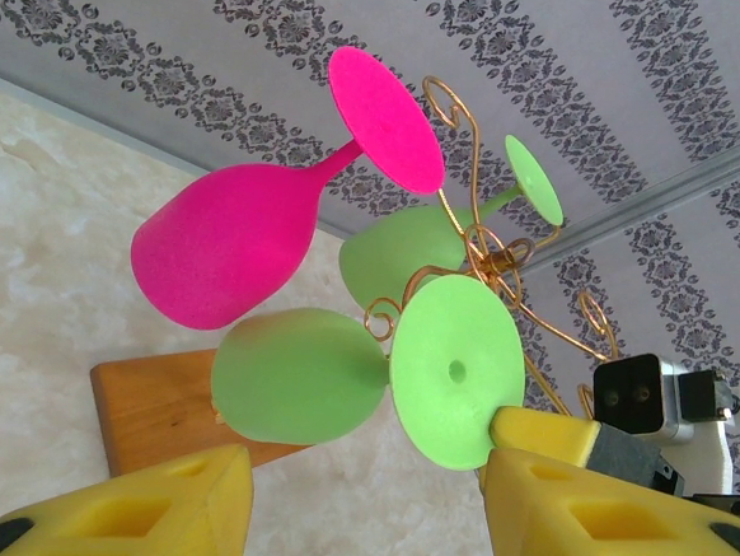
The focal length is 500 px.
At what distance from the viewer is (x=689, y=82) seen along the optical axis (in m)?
0.639

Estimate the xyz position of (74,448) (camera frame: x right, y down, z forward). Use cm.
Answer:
(-22.9, 13.2, 38.0)

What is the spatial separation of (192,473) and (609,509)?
6.3cm

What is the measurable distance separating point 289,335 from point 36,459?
0.246 meters

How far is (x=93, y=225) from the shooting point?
18.52 inches

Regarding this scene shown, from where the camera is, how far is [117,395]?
15.80 inches

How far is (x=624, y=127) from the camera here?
696 mm

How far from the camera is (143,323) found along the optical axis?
18.38 inches

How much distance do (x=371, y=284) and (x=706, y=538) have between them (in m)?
0.351

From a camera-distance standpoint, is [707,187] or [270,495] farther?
[707,187]

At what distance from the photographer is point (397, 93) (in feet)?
0.792

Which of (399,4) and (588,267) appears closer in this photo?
(399,4)

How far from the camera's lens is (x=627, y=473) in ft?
0.634

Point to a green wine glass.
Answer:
(300, 375)

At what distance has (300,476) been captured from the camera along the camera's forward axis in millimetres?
526

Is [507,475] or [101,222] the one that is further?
[101,222]

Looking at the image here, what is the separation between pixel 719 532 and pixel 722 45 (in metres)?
0.720

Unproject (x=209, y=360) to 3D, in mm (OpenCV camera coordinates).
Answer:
(-154, 79, 477)
